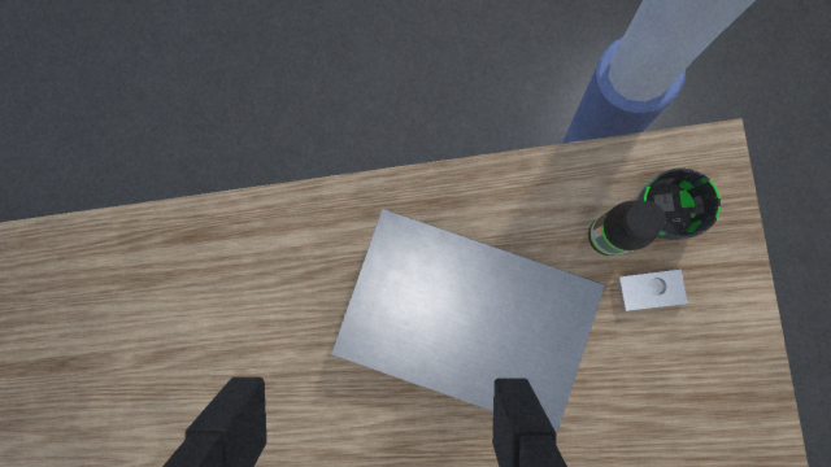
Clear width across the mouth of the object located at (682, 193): 0.065 m
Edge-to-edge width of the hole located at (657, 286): 0.018 m
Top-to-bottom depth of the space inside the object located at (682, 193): 0.044 m
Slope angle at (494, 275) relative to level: 10 degrees
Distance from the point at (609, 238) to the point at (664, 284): 0.112 m
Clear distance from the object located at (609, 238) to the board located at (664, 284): 0.023 m
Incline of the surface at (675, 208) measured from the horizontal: 0 degrees
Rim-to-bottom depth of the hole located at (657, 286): 0.010 m
